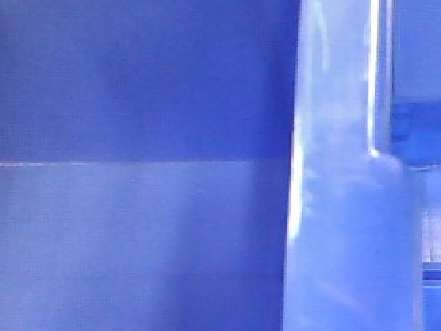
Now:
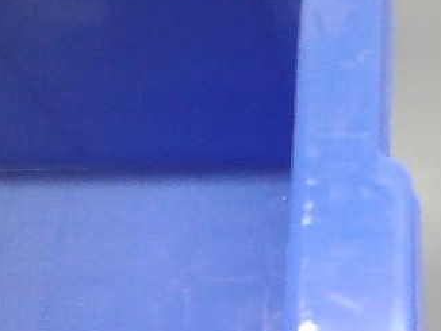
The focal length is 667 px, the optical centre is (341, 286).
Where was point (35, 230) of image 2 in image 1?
[36, 232]
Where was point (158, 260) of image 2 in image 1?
[159, 262]
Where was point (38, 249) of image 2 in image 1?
[38, 251]
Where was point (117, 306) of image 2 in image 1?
[117, 308]
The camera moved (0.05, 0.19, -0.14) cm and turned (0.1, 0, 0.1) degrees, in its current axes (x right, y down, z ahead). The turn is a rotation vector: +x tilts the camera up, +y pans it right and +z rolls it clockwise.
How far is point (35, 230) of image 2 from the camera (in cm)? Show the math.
Same point in image 1: (36, 232)
Lens distortion: small
Corrected for the turn = (36, 232) rotated by (-0.1, 0, -0.1) degrees = (36, 234)
Shift in y = 234 - 230 = 4 px, too small to triangulate
Estimated depth: about 31.4 cm
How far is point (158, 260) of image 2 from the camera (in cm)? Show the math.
Same point in image 1: (159, 262)
Lens distortion: small
Corrected for the turn = (159, 262) rotated by (-0.1, 0, -0.1) degrees = (159, 263)
Shift in y = 263 - 260 = 3 px, too small to triangulate
Estimated depth: about 30.0 cm
